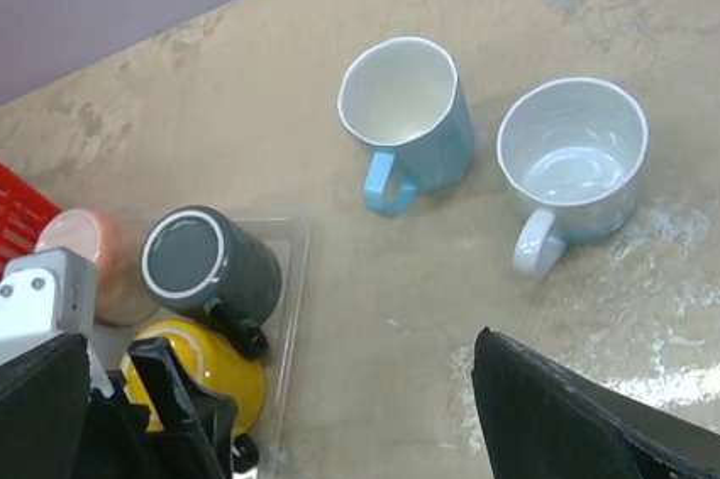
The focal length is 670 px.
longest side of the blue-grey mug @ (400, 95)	116 millimeters
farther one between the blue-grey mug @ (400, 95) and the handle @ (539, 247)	the blue-grey mug
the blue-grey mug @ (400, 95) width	75 millimeters
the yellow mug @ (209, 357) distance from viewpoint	477 millimeters
